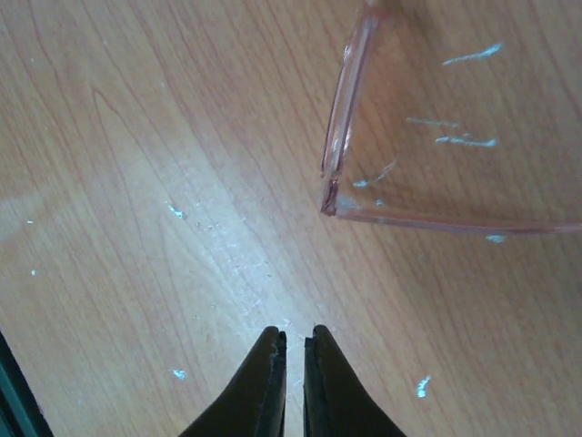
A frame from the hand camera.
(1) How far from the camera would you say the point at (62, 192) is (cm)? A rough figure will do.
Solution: 17 cm
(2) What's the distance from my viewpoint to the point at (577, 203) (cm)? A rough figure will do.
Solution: 12 cm
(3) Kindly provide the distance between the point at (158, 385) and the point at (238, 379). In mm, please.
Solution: 140 mm
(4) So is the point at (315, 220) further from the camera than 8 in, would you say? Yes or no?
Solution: no
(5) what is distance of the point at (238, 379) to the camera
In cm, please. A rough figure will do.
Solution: 6 cm
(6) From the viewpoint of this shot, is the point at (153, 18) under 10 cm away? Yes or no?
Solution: no
